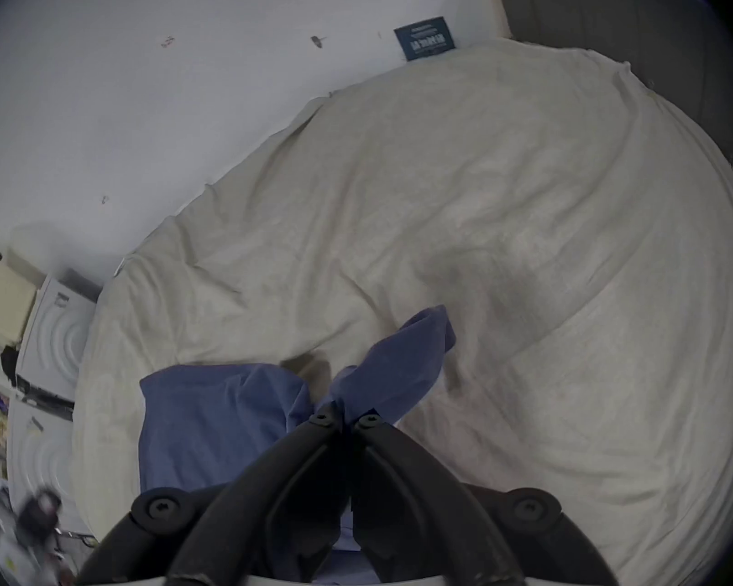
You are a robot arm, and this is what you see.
From where this photo was taken, how far away is the surface at (x=272, y=380)?
Answer:
225 mm
Need to know if the surface at (x=533, y=417) is further from the camera than the surface at (x=471, y=200).
Answer:
no
Check whether the distance from the camera to the surface at (x=479, y=440) is below 74 mm.
Answer:
no
